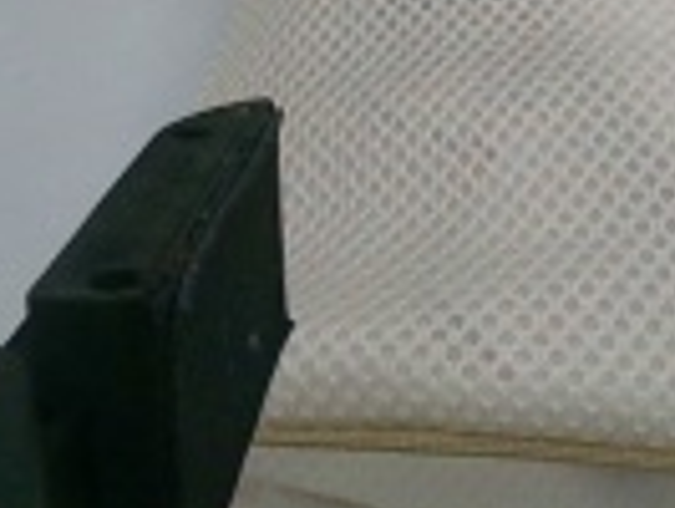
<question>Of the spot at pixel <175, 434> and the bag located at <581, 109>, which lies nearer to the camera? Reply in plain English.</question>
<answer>In this photo, of the spot at pixel <175, 434> and the bag located at <581, 109>, the one closer to the camera is the spot at pixel <175, 434>.</answer>
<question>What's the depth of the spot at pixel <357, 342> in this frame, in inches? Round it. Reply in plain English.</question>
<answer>The estimated depth of the spot at pixel <357, 342> from the camera is 7 inches.</answer>
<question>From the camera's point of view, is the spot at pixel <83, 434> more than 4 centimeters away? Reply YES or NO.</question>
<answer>YES.</answer>
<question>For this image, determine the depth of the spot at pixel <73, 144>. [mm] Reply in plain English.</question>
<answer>Along the camera's viewing axis, the spot at pixel <73, 144> is 285 millimeters out.</answer>
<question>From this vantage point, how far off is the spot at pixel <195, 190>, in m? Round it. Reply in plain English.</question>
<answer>Looking through the camera, the spot at pixel <195, 190> is about 0.09 meters away.</answer>
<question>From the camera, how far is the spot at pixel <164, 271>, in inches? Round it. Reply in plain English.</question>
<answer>From the viewpoint of this photo, the spot at pixel <164, 271> is 3 inches away.</answer>
